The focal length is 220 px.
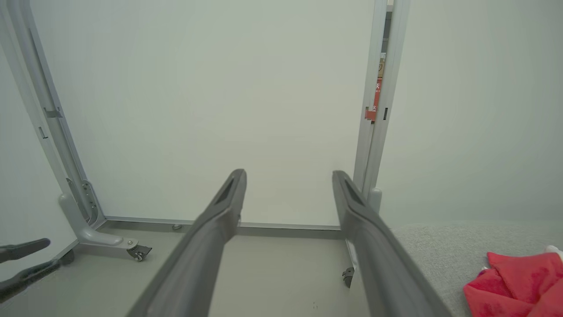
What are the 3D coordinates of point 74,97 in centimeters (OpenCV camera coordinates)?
(-65.2, -18.9, 65.6)

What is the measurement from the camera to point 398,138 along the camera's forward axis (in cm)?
63.5

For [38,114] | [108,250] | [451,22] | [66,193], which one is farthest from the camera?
[108,250]

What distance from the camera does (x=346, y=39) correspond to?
551mm

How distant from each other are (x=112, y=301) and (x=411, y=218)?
958mm

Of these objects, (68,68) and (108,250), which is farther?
(108,250)

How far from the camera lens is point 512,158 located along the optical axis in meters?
0.62

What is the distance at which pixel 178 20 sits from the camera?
55.9 cm

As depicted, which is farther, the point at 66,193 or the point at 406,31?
the point at 66,193

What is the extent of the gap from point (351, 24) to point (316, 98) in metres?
0.20

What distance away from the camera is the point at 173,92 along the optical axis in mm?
632

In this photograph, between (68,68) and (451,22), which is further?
(68,68)

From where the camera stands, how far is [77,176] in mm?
742

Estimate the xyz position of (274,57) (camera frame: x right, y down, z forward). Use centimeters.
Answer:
(-1.7, -27.0, 57.9)

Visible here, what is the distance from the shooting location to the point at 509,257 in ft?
0.87

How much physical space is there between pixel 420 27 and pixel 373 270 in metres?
0.67

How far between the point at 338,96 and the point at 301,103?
10.5 cm

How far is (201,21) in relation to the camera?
55.6 cm

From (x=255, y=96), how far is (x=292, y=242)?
531 mm

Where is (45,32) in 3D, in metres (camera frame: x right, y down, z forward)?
(-0.684, -0.365, 0.584)

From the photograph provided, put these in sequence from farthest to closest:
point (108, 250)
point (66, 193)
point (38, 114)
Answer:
point (108, 250) → point (66, 193) → point (38, 114)

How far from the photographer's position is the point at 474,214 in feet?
2.31

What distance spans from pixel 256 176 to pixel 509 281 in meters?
0.60
